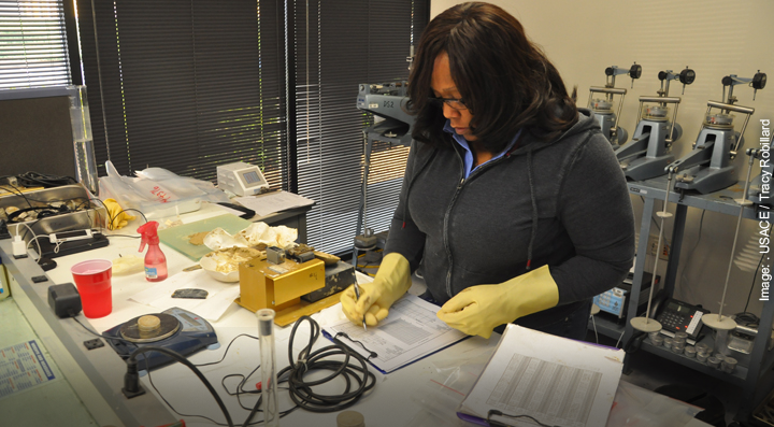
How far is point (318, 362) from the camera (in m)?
1.12
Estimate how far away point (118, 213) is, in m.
2.02
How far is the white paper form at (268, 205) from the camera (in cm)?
257.7
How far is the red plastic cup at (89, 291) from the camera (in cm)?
133.6
